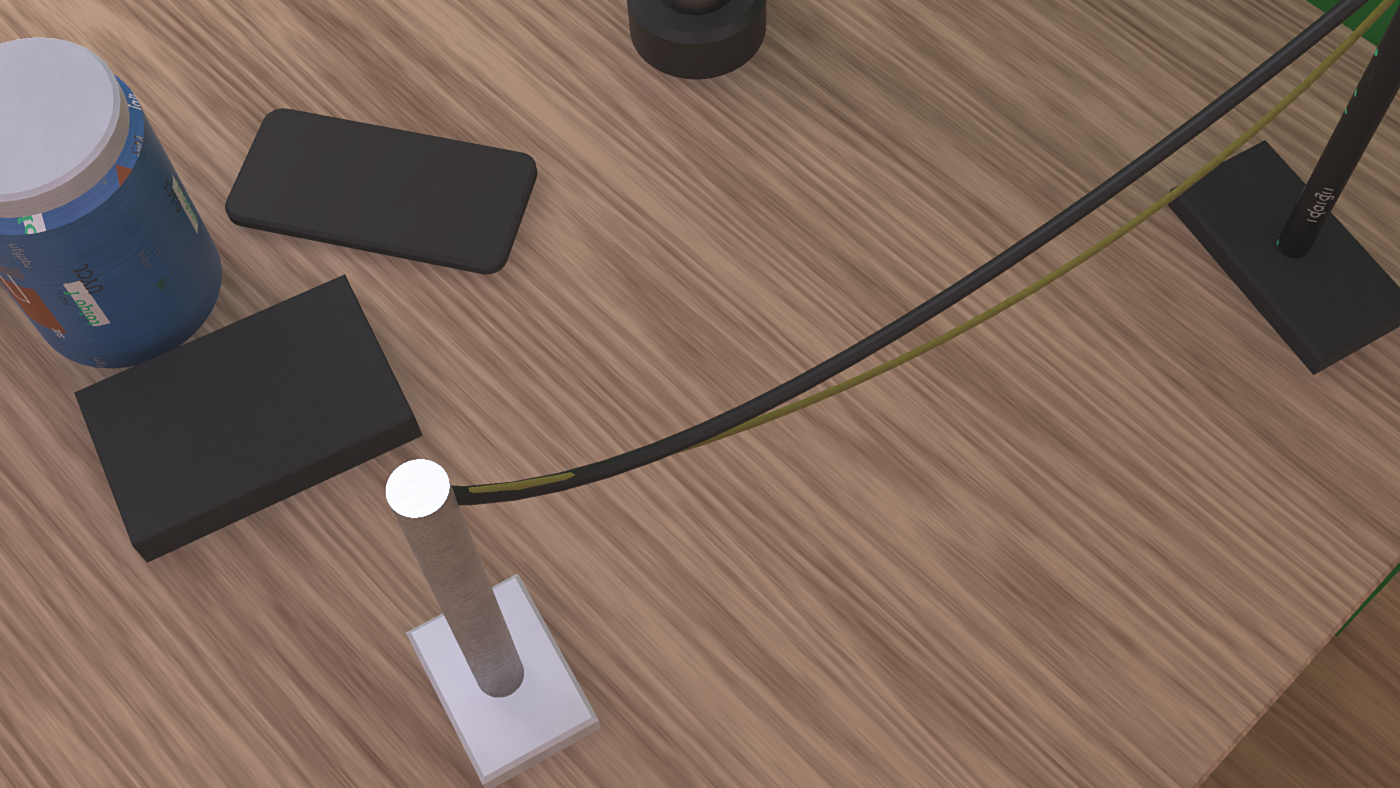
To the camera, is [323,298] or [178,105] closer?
[323,298]

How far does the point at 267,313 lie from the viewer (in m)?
0.741

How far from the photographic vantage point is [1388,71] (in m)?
0.627

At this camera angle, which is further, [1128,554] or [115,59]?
[115,59]

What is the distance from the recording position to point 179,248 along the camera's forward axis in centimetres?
71.5

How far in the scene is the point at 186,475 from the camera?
704mm

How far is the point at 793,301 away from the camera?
75.9cm

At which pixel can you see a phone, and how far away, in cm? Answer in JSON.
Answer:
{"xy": [383, 190], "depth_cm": 78.5}

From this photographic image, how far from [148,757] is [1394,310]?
0.572m

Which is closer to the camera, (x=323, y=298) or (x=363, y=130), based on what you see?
(x=323, y=298)

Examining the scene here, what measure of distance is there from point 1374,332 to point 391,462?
0.443m

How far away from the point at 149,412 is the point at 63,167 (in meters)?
0.126

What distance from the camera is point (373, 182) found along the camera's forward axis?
788 millimetres

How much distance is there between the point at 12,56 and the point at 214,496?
199mm

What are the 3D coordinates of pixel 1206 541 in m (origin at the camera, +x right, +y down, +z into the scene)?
(0.217, 0.063, 0.697)

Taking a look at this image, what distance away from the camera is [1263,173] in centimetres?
76.6

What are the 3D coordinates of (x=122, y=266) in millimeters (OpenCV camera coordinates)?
(-244, -54, 687)

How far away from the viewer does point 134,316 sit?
71.6cm
